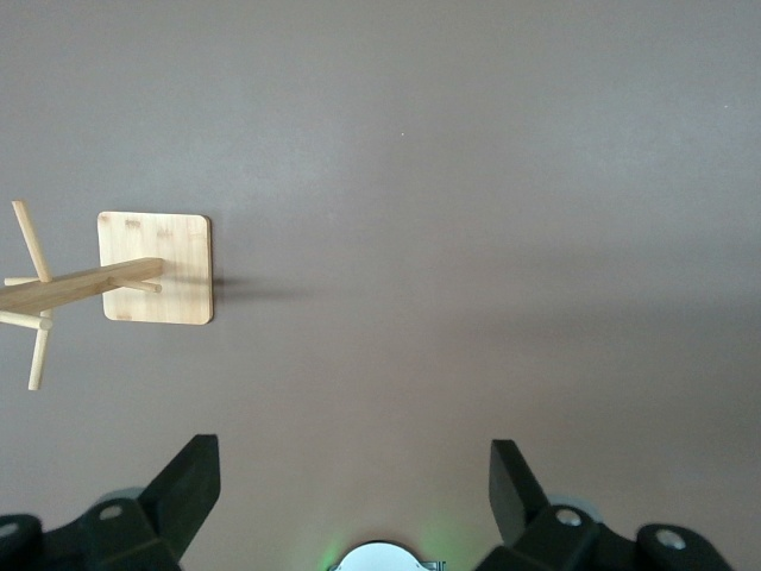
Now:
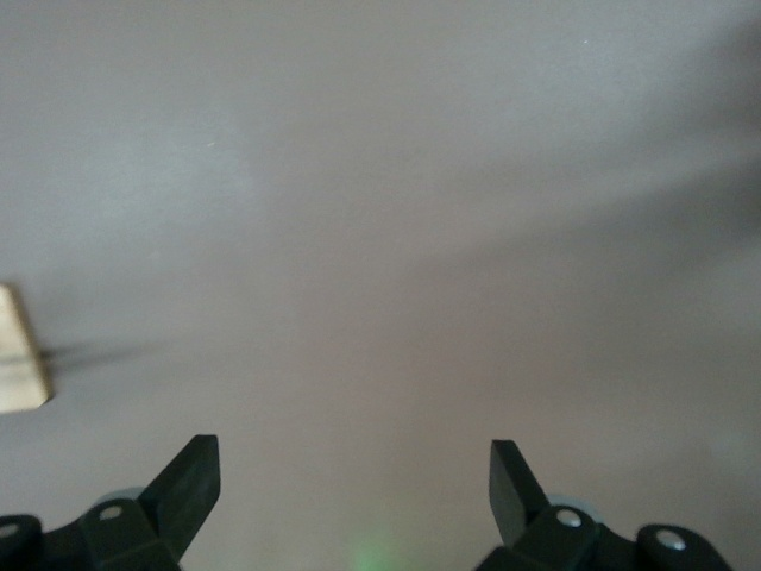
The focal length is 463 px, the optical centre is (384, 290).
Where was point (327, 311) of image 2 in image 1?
[461, 289]
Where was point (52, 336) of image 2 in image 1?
[228, 267]
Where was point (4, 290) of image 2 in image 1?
[204, 221]
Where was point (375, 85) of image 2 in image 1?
[543, 111]
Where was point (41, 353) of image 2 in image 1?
[213, 280]
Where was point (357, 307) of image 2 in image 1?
[486, 291]
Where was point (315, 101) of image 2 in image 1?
[493, 115]
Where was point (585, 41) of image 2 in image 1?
[723, 105]
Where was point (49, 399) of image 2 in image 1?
[211, 319]
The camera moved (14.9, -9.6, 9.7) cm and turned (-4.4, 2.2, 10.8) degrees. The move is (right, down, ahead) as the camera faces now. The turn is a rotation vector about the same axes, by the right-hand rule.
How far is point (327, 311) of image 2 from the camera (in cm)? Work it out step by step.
Same point in image 1: (461, 289)
Lens distortion: small
Corrected for the turn = (461, 289) rotated by (4.4, -2.2, -10.8) degrees = (438, 241)
Parallax in x = 438 - 327 = 111 px
Pixels from centre = 438 - 384 = 54 px
Depth = (focal length * move right - pixels from centre * move ahead) / parallax = (463 * 14.9 - 54 * 9.7) / 111 = (6898.7 - 523.8) / 111 = 6374.9 / 111 = 57.4 cm
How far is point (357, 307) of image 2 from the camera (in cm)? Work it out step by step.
Same point in image 1: (486, 291)
Lens distortion: small
Corrected for the turn = (486, 291) rotated by (4.4, -2.2, -10.8) degrees = (463, 238)
Parallax in x = 463 - 357 = 106 px
Pixels from centre = 463 - 384 = 79 px
Depth = (focal length * move right - pixels from centre * move ahead) / parallax = (463 * 14.9 - 79 * 9.7) / 106 = (6898.7 - 766.3) / 106 = 6132.4 / 106 = 57.9 cm
